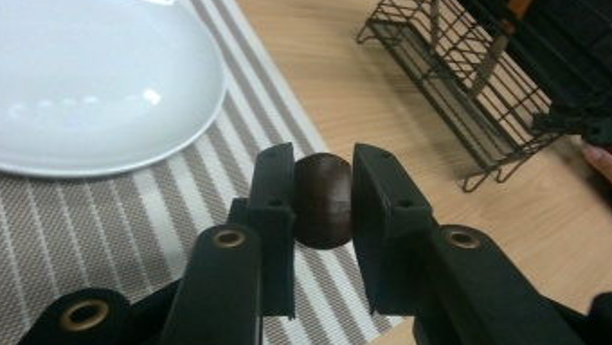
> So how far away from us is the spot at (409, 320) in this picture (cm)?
About 25.3 centimeters
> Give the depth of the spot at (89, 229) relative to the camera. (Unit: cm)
About 19.1 centimeters
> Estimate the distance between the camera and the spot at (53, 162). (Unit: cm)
About 18.6 centimeters
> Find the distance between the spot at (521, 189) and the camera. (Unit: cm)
About 41.9 centimeters
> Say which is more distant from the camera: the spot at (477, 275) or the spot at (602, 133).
The spot at (602, 133)
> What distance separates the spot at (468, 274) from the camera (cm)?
About 6.4 centimeters
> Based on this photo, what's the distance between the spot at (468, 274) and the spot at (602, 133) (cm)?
About 51.5 centimeters
